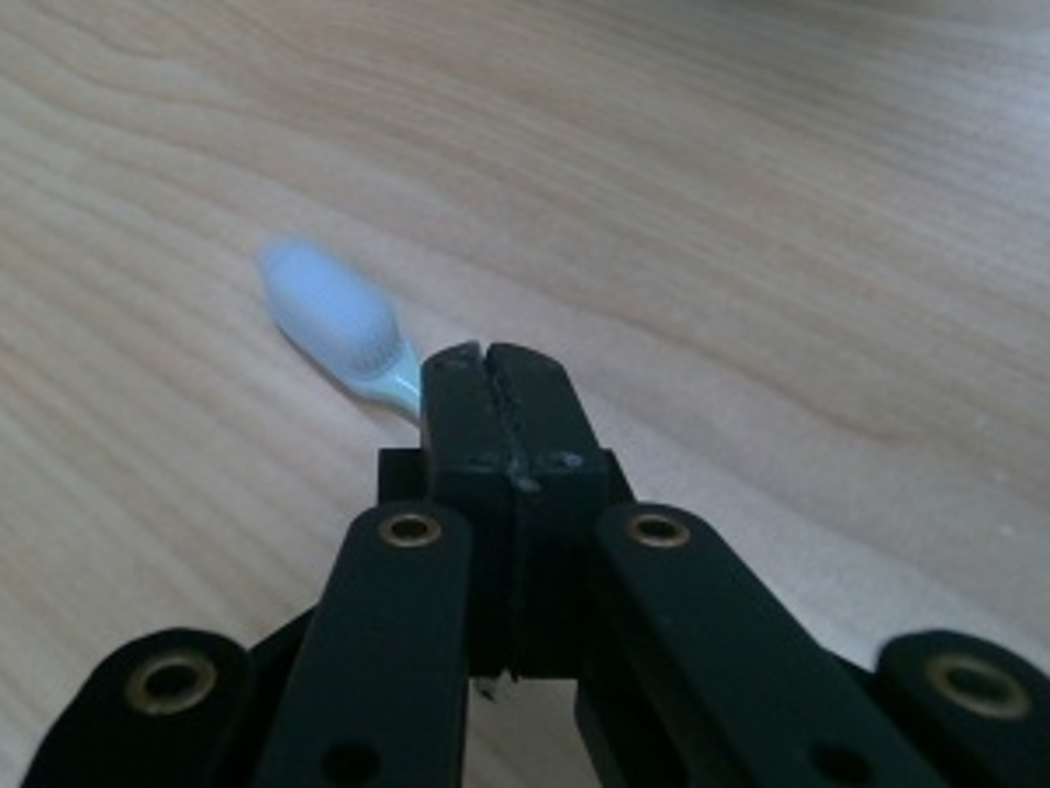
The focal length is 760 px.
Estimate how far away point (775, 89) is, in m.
0.14
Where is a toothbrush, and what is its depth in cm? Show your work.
Pixel: (341, 327)
Edge pixels: (313, 362), (380, 295)
Size in the image = √((380 − 313)² + (362 − 295)²) = 95 px
Actual size ≈ 1.6 cm
Distance = focal length × actual size ÷ size in the image = 760 × 1.6 ÷ 95 = 12.8 cm
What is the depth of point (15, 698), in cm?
11.1
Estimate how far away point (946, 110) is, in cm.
13.1
